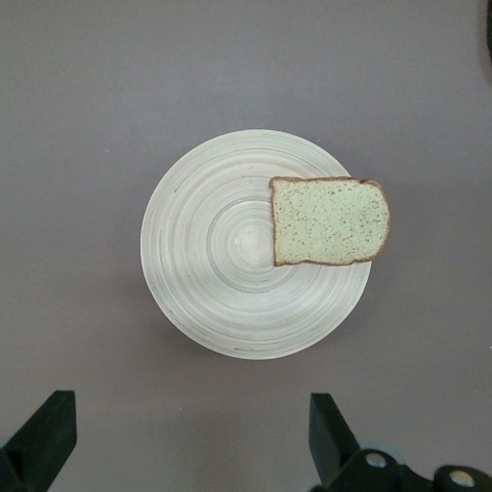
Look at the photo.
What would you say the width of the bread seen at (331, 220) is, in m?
approximately 0.139 m
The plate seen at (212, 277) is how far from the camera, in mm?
approximately 544 mm
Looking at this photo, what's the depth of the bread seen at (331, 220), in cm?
approximately 48.9 cm
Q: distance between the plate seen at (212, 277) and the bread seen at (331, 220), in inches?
approximately 6.8 in
